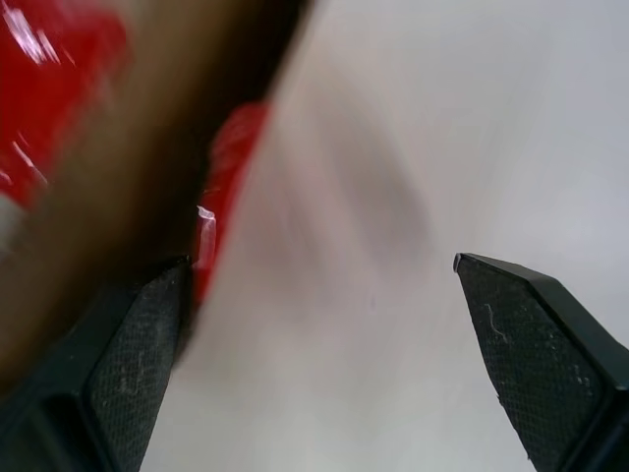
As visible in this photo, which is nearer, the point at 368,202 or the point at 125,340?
the point at 125,340

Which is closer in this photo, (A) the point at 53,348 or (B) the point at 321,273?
(A) the point at 53,348

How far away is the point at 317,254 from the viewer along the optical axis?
0.130 metres

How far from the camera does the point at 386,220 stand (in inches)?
5.10

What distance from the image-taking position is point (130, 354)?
2.58 inches

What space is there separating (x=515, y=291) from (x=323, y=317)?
0.067 meters

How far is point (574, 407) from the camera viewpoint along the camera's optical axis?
61 mm

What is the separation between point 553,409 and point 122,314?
0.246ft

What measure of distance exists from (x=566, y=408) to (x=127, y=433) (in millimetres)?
73

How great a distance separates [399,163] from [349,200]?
0.021 m

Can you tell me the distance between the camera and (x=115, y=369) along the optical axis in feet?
0.201

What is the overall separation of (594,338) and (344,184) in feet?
0.272

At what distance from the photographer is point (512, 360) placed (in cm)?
7.6

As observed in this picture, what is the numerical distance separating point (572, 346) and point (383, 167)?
8.1 cm

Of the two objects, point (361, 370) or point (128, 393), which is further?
point (361, 370)

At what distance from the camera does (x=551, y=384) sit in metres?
0.065

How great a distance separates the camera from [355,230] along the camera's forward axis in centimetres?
13.0

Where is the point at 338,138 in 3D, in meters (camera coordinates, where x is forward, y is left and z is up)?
(0.128, -0.011, 0.032)

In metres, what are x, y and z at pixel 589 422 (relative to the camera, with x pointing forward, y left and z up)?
(0.058, -0.043, -0.029)

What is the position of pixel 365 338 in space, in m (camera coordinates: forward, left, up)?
(0.127, -0.019, -0.034)

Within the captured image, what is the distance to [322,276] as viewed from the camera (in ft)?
0.429
